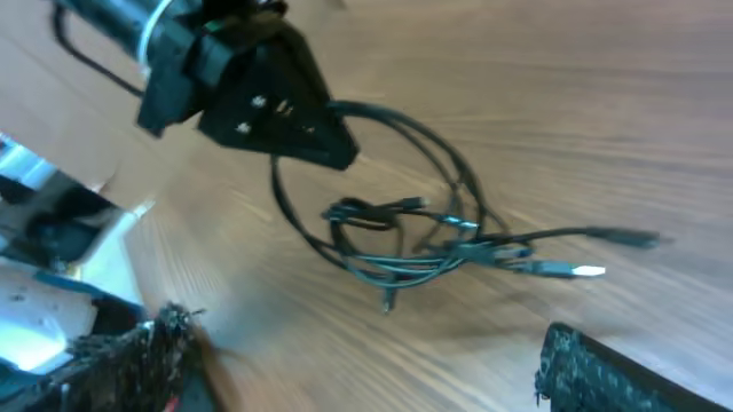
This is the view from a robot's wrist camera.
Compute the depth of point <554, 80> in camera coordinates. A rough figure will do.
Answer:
46 centimetres
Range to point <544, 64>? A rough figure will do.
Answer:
48 centimetres
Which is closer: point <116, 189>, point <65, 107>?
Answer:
point <65, 107>
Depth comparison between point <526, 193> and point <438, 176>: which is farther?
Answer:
point <438, 176>
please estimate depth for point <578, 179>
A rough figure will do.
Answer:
37 centimetres
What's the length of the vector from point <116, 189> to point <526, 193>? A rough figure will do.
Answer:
87 centimetres
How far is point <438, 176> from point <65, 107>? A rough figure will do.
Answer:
75 centimetres
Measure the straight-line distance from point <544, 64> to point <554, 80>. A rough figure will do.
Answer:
4 centimetres
